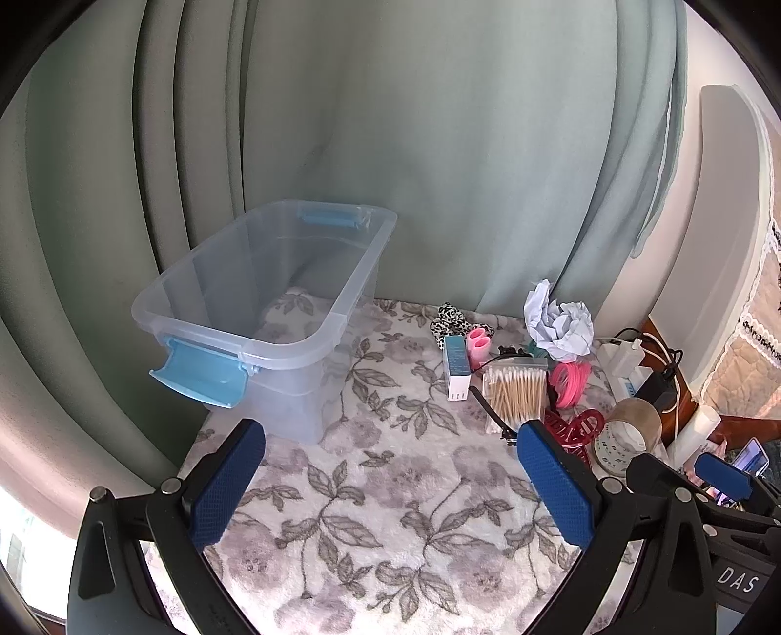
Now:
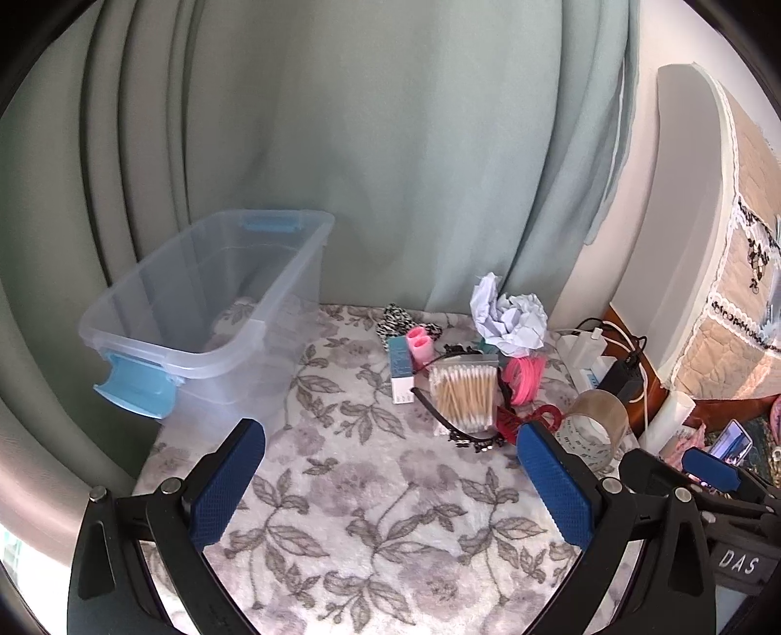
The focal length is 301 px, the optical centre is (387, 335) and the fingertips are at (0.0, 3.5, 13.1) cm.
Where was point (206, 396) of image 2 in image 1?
[277, 387]
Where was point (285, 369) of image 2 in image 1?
[342, 361]
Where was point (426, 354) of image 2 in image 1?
[483, 355]
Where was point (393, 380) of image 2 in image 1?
[451, 378]
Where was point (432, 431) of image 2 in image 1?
[484, 429]
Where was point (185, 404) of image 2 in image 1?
[250, 394]
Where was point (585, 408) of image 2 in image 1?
[624, 415]
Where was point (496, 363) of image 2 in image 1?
[546, 366]
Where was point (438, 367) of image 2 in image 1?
[493, 367]
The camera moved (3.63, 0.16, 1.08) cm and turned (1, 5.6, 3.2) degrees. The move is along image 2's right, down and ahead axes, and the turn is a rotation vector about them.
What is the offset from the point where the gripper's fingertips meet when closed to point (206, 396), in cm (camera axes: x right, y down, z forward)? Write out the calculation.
Match in image 1: (277, 387)
Lens distortion: too large to triangulate
Estimated depth ≈ 20.3 cm
Right of the camera ≈ -14.3 cm
Down from the camera ≈ 4.8 cm
Offset = (right, down, depth) − fingertips = (-14.3, 4.8, 20.3) − (0.0, 3.5, 13.1) = (-14.3, 1.3, 7.2) cm
Between the fingers? no
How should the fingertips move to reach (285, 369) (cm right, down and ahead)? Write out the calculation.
Match in image 1: (342, 361)
Lens distortion: too large to triangulate
Estimated depth ≈ 33.6 cm
Right of the camera ≈ -12.0 cm
Down from the camera ≈ 3.9 cm
Offset = (right, down, depth) − fingertips = (-12.0, 3.9, 33.6) − (0.0, 3.5, 13.1) = (-12.0, 0.4, 20.5) cm
Between the fingers? no
